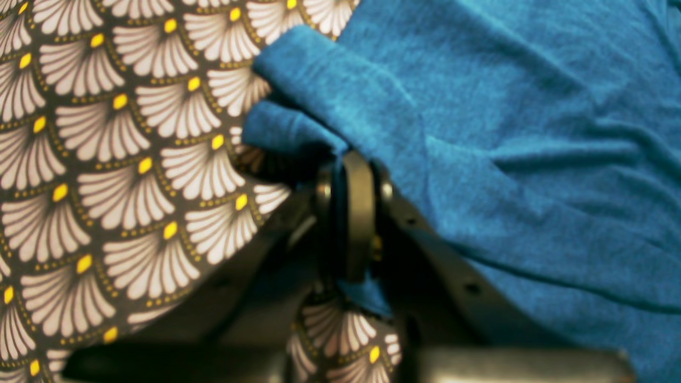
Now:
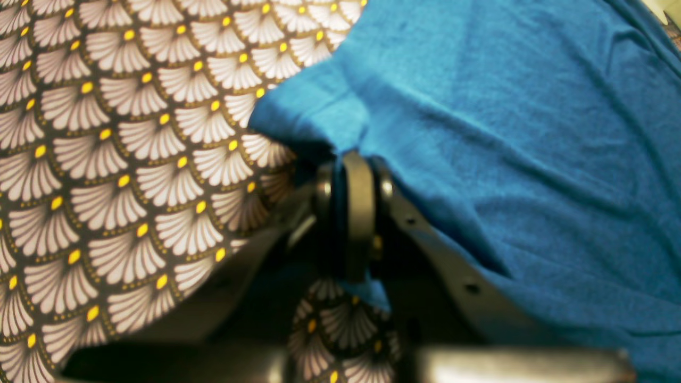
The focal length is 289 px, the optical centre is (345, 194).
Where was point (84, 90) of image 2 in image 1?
[93, 44]
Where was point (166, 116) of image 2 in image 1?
[196, 79]
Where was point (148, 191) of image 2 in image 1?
[176, 179]
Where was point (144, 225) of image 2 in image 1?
[173, 224]
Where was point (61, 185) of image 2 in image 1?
[65, 169]
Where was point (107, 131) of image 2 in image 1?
[123, 97]
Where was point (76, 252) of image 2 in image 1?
[87, 258]
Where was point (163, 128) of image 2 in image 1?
[193, 96]
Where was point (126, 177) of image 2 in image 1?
[149, 161]
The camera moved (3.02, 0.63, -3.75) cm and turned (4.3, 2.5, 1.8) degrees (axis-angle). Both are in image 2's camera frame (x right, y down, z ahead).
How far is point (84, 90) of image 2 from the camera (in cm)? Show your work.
Same point in image 1: (93, 44)
Lens distortion: small
With the camera's turn undone = (93, 44) rotated by (-4.3, -2.5, -1.8) degrees = (75, 73)
Shift in y = 73 − 90 = -17 px
Pixels from centre = 73 − 194 = -121 px
Depth = (focal length × move down − pixels from centre × move ahead) ÷ shift = (289 × 0.63 − (-121) × (-3.75)) ÷ (-17) = (182.07 − 453.75) ÷ (-17) = -271.68 ÷ (-17) = 16.0 cm
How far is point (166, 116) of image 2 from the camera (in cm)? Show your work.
Same point in image 1: (196, 79)
Lens distortion: small
With the camera's turn undone = (196, 79) rotated by (-4.3, -2.5, -1.8) degrees = (181, 106)
Shift in x = 181 − 166 = 15 px
Pixels from centre = 181 − 345 = -164 px
Depth = (focal length × move right − pixels from centre × move ahead) ÷ shift = (289 × 3.02 − (-164) × (-3.75)) ÷ 15 = (872.78 − 615) ÷ 15 = 257.78 ÷ 15 = 17.2 cm
